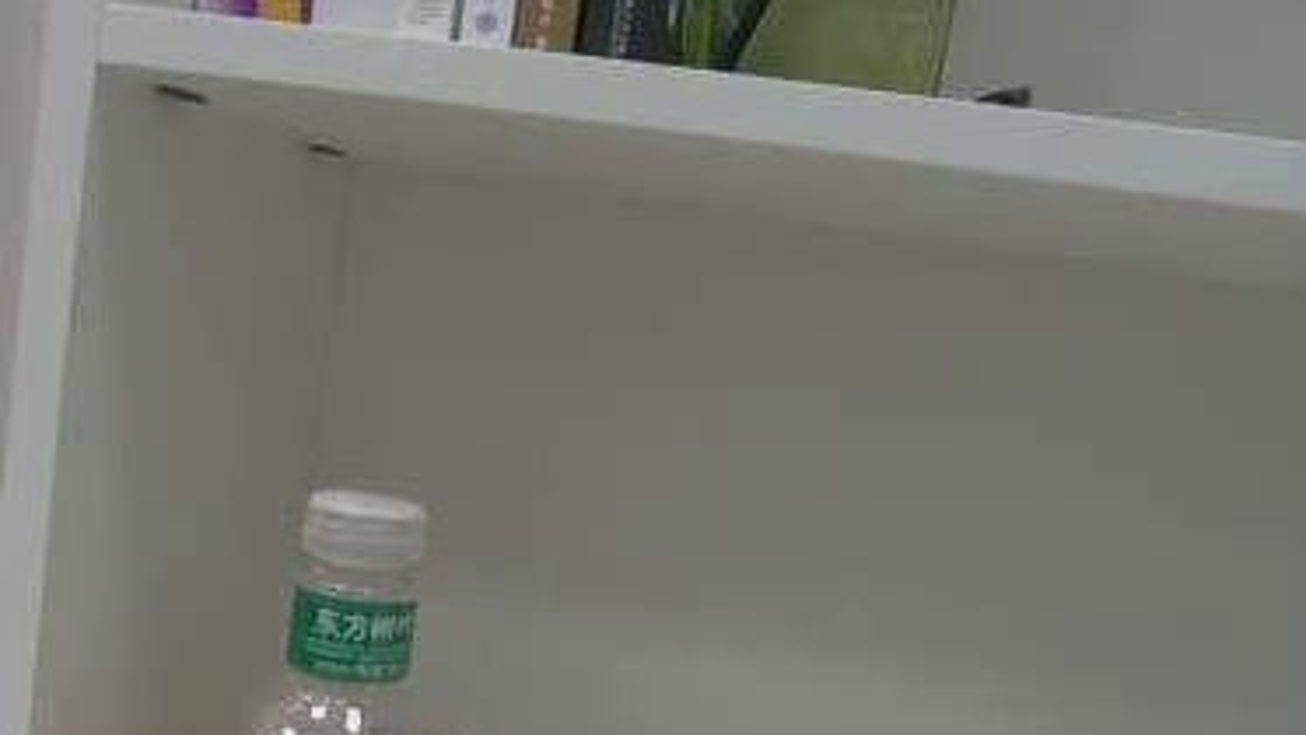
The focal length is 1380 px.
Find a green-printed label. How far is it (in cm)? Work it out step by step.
Location: (344, 638)
Opposite edges: (293, 630), (411, 647)
Size in pixels = √((411 - 293)² + (647 - 630)²) = 119 px
True size ≈ 3.8 cm
Depth = focal length × true size / size in pixels = 1380 × 3.8 / 119 = 44.1 cm
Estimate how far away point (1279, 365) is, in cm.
57.5
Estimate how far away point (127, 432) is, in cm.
48.2
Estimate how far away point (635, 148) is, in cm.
43.8
